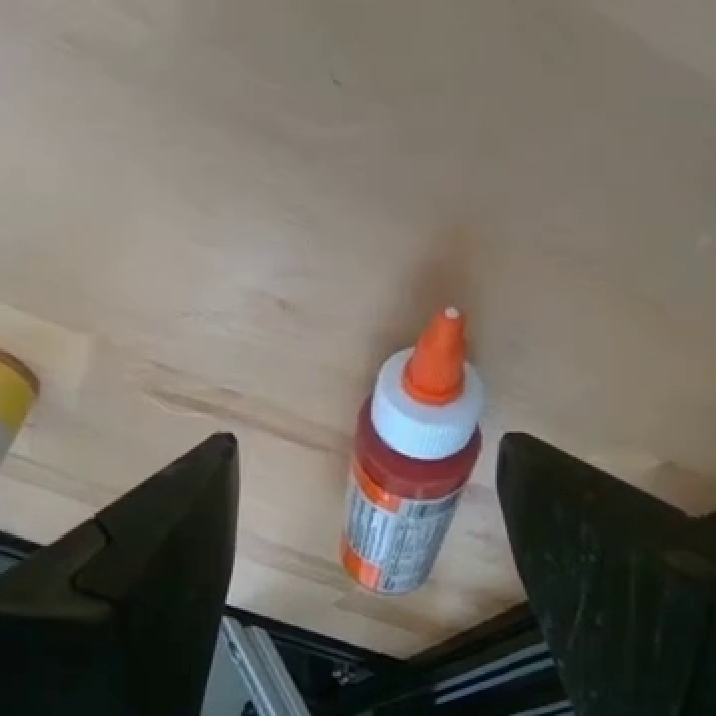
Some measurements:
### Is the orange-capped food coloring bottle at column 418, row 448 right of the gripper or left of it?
right

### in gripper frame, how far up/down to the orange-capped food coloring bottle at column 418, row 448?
20 mm down

